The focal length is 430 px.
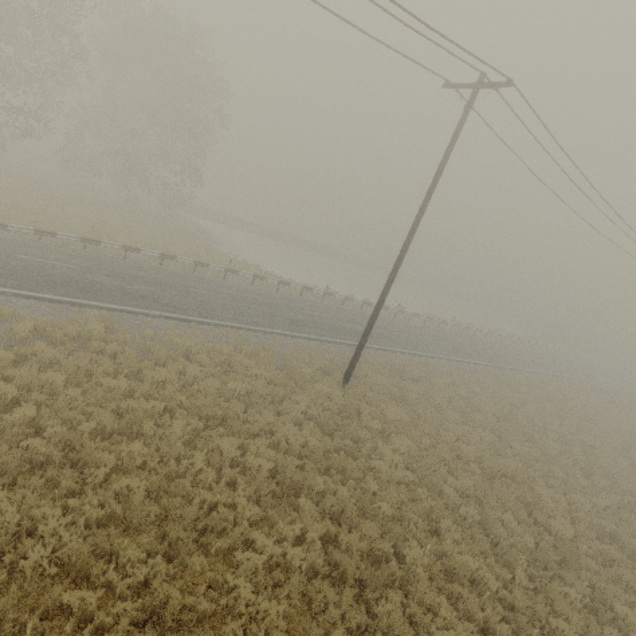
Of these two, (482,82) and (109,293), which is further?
(109,293)

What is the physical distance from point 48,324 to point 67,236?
1034 cm

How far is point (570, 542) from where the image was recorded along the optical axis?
40.3 ft

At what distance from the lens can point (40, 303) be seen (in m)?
14.0

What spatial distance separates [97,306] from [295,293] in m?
16.8

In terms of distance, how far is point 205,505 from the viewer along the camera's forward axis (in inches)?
342

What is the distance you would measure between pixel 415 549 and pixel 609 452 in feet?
61.4

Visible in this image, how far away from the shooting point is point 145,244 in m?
27.3

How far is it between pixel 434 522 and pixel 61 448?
8.88 metres

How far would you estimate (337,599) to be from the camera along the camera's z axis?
299 inches

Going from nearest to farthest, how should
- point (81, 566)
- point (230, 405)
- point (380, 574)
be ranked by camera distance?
point (81, 566) → point (380, 574) → point (230, 405)

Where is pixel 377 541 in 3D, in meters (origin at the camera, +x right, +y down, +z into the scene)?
(1.23, 4.70, 9.26)

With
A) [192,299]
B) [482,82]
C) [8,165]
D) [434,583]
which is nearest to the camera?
[434,583]

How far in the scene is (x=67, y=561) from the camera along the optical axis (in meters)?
6.39

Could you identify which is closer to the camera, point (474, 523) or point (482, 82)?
point (474, 523)

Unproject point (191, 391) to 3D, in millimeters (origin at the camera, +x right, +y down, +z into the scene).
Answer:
(-3678, 2089, 12234)

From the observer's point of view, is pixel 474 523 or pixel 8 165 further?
pixel 8 165

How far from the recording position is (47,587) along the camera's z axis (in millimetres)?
6048

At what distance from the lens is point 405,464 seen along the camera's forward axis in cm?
1352

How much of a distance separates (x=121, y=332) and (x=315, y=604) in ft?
33.1

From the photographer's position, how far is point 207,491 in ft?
29.1
